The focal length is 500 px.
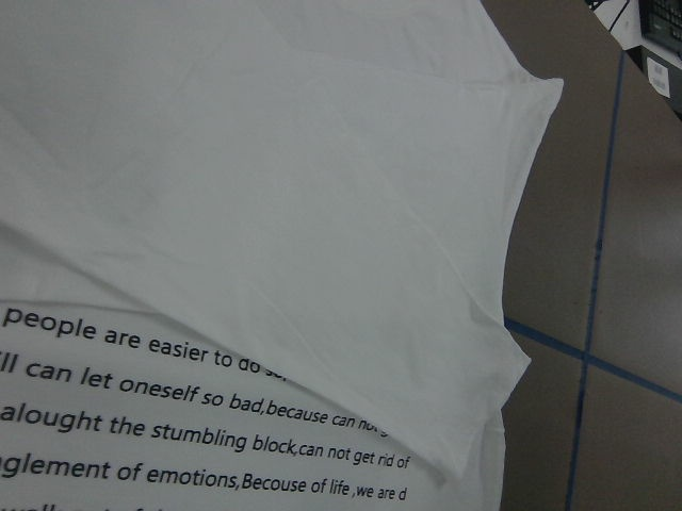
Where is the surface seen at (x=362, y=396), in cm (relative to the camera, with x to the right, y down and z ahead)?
(1.4, 8.8, 31.6)

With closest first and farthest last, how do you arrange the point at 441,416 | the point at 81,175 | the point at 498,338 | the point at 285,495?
1. the point at 81,175
2. the point at 285,495
3. the point at 441,416
4. the point at 498,338

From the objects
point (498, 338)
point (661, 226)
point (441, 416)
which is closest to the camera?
point (441, 416)

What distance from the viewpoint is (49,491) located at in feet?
0.72

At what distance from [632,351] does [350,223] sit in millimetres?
370

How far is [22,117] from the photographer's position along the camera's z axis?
219 millimetres

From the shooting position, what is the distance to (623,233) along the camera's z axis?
506 mm

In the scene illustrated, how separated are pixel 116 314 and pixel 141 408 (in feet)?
0.15

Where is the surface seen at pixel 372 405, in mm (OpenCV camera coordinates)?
(20, 95, 320)

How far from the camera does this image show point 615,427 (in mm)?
484

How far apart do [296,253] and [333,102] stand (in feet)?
0.33

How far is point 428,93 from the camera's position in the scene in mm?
357

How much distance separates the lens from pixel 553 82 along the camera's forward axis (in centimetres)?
44.1

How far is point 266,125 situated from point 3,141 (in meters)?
0.13

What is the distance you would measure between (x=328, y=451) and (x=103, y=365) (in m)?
0.14

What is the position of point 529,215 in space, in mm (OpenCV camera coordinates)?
(158, -36, 418)

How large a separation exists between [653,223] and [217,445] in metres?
0.51

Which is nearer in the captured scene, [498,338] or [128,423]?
[128,423]

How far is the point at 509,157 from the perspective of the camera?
405mm

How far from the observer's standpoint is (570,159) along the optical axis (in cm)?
45.6

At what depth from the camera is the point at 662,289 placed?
548mm

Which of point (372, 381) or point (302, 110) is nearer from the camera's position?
point (302, 110)

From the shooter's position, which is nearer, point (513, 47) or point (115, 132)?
point (115, 132)
